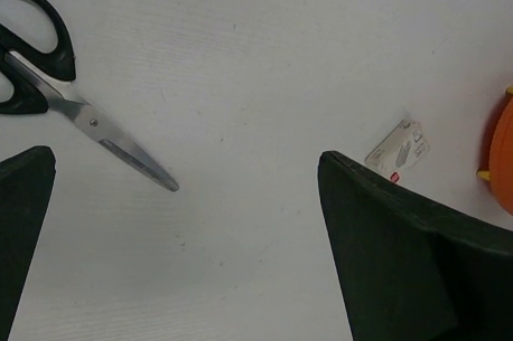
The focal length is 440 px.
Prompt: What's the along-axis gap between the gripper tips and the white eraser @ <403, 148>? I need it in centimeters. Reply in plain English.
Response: About 11.7 centimetres along the axis.

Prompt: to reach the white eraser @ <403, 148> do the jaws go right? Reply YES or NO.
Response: YES

